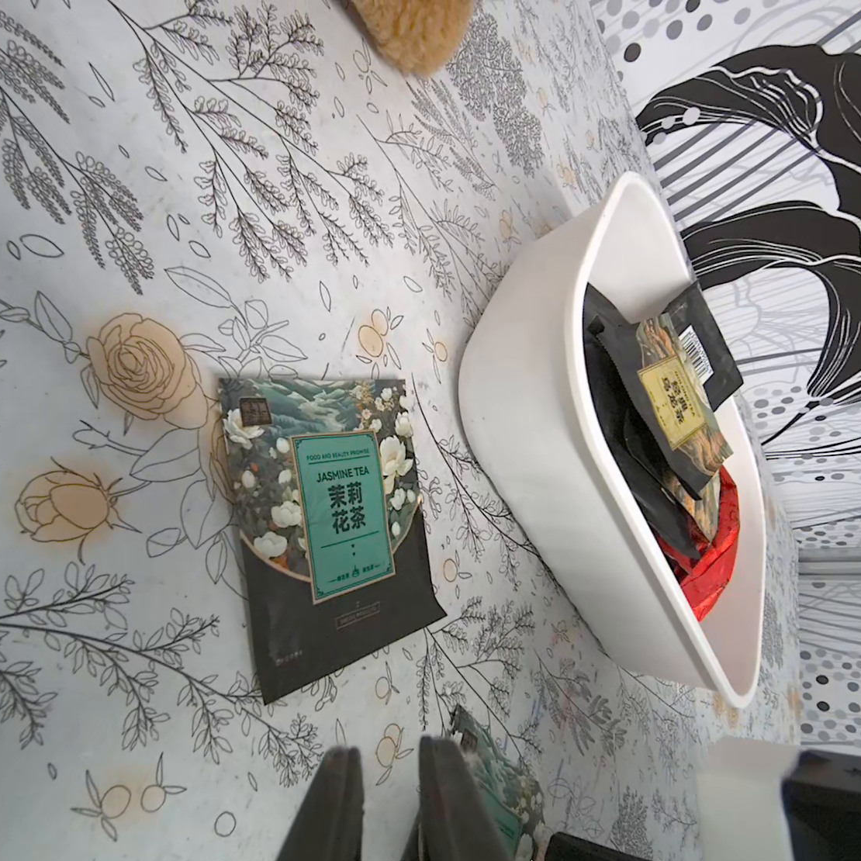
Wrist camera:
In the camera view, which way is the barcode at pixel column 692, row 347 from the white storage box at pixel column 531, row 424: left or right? right
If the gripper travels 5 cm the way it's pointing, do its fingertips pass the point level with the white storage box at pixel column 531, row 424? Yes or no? no
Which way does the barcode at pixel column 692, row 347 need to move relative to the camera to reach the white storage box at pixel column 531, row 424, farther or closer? closer
